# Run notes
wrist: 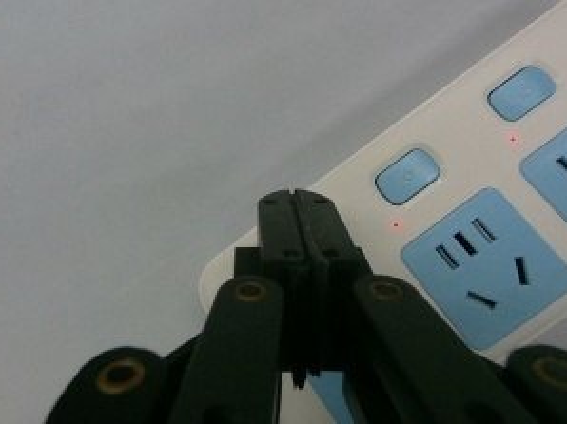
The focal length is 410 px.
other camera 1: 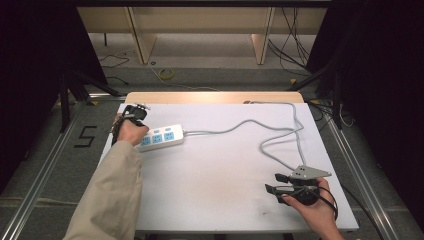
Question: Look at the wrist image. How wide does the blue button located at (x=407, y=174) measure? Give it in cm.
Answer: about 1.1 centimetres

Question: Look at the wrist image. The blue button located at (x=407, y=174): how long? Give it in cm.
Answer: about 1.9 centimetres

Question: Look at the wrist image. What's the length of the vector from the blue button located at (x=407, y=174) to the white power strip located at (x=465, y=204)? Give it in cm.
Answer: about 1.8 centimetres

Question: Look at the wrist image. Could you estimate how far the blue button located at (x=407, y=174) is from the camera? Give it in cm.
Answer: about 12.4 centimetres

